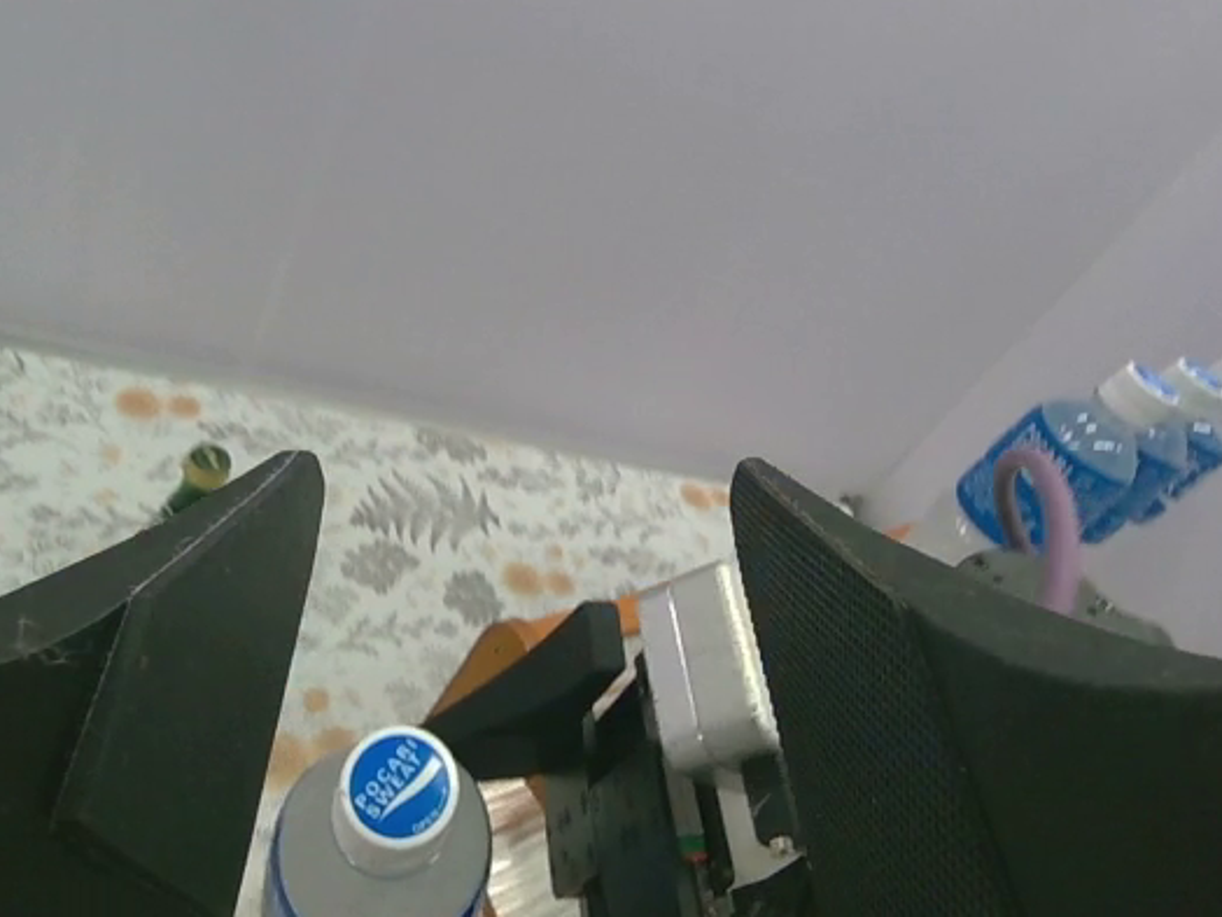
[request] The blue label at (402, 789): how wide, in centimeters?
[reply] 2.3 centimeters.
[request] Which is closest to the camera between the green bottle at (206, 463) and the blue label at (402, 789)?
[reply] The blue label.
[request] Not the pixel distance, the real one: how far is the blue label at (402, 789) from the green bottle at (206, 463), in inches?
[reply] 15.5 inches.
